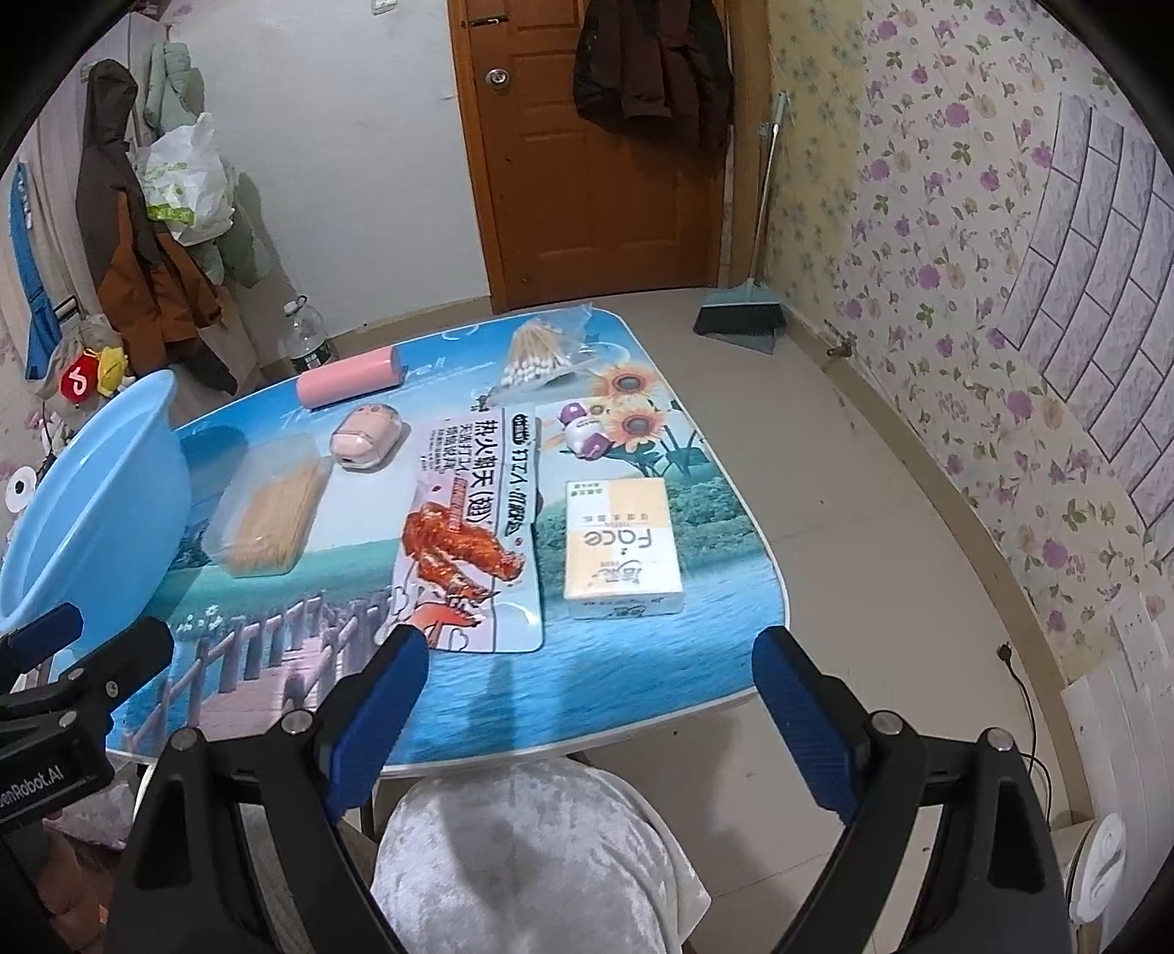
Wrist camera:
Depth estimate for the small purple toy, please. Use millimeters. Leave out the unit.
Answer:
246
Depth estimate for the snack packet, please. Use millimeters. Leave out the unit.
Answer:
216
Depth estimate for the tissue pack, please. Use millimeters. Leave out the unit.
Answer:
185
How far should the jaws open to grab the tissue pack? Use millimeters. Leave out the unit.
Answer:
46
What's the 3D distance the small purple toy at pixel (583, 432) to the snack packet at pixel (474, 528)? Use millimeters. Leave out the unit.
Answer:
80
